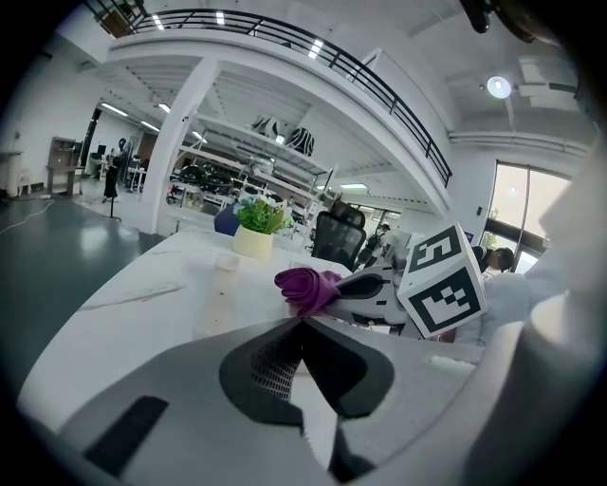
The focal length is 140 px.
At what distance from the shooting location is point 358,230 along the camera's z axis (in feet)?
4.176

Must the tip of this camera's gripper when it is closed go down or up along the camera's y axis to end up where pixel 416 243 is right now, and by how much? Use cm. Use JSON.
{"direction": "up", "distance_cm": 5.4}

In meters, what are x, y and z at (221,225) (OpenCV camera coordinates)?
(-0.585, -0.140, 0.977)

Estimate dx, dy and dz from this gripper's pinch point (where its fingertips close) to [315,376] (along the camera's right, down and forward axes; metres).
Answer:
(0.002, 0.036, -0.034)

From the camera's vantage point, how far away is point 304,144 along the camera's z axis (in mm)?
1598

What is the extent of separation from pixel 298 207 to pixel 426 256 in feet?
6.213

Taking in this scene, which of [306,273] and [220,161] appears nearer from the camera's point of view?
[306,273]

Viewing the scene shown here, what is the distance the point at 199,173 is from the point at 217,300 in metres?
2.016

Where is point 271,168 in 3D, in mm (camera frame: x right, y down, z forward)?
(-356, -933, 1624)

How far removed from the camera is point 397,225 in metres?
3.801

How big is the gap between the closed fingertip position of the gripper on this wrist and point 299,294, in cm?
8.7

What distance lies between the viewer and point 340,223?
4.035ft

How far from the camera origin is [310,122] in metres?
2.185

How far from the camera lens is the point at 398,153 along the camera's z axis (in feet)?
5.817

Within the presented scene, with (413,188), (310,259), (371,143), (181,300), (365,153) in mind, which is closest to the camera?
(181,300)

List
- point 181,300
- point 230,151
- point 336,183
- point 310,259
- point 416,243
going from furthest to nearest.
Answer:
point 230,151
point 336,183
point 310,259
point 181,300
point 416,243

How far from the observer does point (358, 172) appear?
329.3 cm

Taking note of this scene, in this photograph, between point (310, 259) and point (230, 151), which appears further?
point (230, 151)

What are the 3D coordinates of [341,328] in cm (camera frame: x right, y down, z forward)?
(2.6, 5.4, 8.2)

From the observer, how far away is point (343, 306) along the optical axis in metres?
0.174

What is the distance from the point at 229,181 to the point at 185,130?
868mm

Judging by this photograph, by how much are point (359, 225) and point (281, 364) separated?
134.6 centimetres

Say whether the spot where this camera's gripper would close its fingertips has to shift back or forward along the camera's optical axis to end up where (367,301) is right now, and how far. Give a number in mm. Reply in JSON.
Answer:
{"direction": "forward", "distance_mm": 47}

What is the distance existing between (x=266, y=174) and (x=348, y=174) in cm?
291.7

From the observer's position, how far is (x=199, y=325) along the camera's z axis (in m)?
0.115

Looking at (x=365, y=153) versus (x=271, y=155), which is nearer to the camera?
(x=271, y=155)

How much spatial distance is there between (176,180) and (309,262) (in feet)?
5.968
